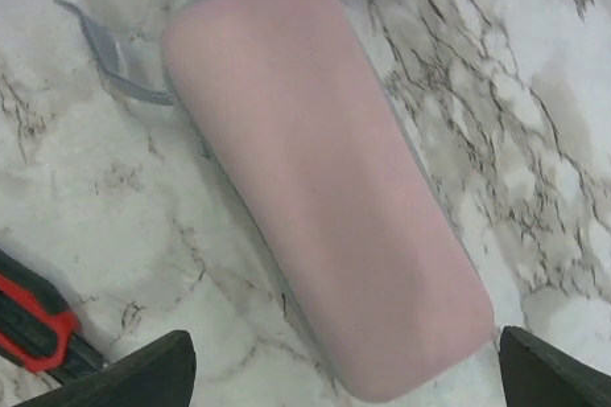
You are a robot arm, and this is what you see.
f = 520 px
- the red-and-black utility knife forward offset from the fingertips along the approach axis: 45 millimeters
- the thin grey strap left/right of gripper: Left
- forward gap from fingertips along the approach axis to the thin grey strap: 136 millimeters
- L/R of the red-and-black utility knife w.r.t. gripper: Left
